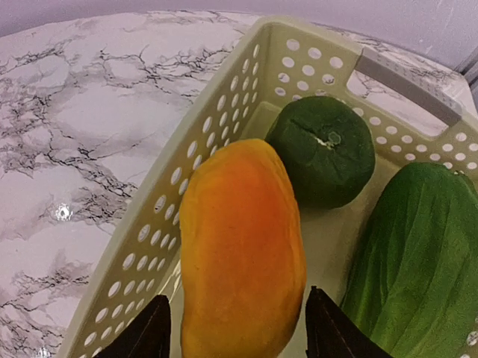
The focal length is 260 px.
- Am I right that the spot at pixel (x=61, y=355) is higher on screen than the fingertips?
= no
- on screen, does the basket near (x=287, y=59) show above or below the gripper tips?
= above
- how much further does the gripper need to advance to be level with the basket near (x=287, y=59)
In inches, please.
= 4.5
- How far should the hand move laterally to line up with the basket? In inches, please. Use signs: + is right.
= 1.4
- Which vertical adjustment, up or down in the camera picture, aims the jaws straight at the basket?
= up
